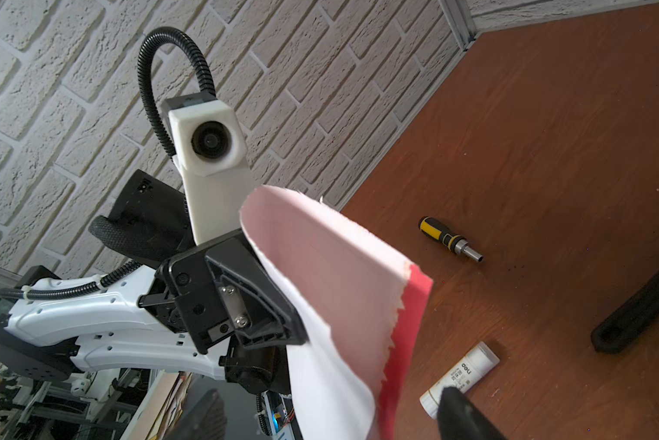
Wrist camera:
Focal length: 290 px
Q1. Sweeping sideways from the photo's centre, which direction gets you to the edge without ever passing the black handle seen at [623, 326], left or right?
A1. left

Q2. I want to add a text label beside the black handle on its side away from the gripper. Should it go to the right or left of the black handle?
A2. right

